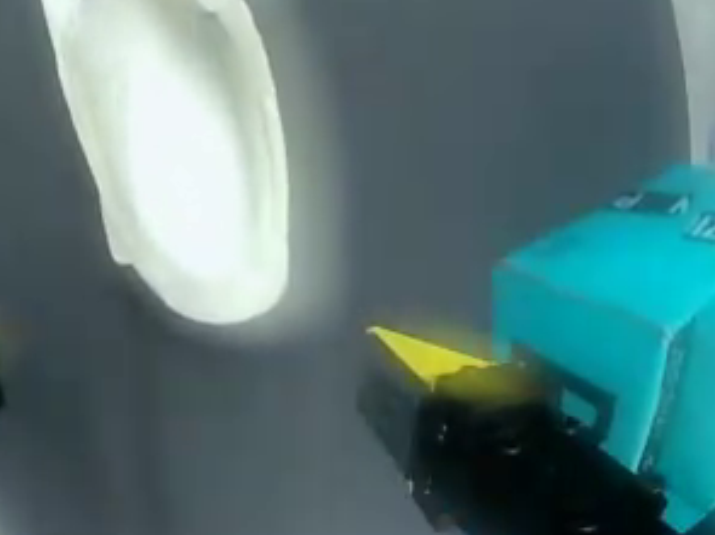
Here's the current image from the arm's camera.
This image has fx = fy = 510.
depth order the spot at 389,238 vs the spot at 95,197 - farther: spot at 389,238
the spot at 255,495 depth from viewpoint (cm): 34.2
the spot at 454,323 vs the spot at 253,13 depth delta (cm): 11.4
